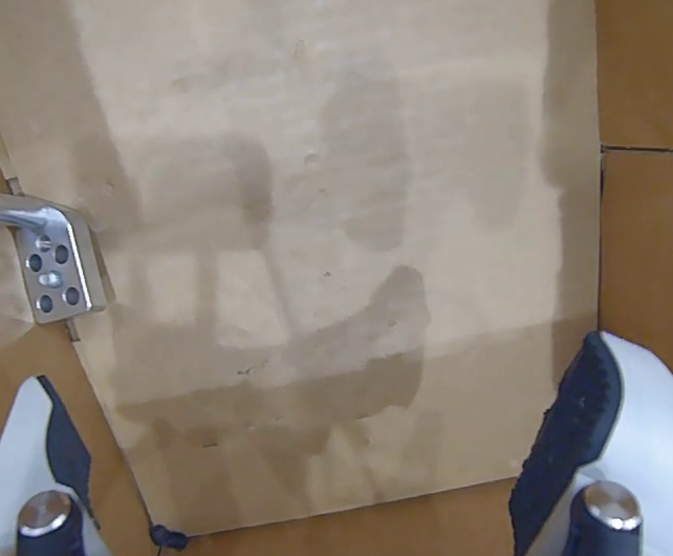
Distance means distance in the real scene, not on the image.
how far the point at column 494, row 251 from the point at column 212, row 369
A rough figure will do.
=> That's roughly 5 in.
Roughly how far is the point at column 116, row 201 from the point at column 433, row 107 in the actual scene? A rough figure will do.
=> 5 in
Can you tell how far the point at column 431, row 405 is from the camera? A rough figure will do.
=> 9 in from the camera.
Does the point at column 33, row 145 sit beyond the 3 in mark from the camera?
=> Yes.
